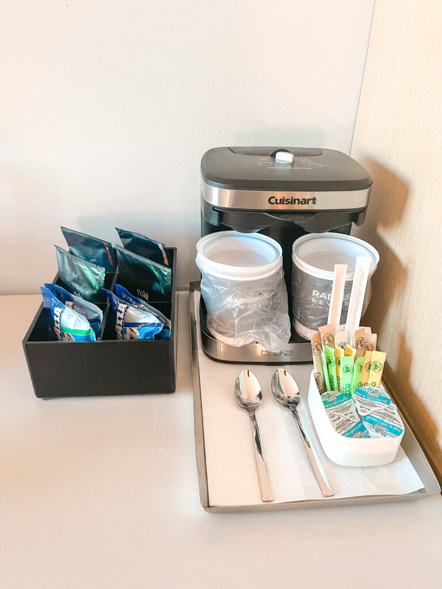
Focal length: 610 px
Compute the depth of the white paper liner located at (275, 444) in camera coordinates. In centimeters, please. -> Approx. 59.4 centimeters
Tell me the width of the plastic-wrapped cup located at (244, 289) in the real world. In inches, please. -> Approx. 3.6 inches
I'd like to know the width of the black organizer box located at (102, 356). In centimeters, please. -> Approx. 15.7 centimeters
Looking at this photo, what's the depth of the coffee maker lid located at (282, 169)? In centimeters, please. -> Approx. 64.6 centimeters
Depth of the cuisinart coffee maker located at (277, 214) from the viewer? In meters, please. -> Approx. 0.631 meters
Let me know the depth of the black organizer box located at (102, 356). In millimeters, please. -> Approx. 626 millimeters
